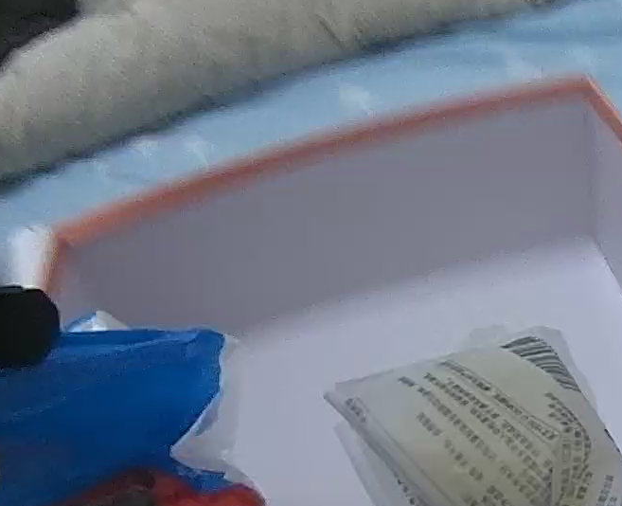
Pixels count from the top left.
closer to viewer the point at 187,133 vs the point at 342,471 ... point at 342,471
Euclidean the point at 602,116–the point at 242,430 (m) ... 0.255
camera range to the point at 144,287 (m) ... 0.404
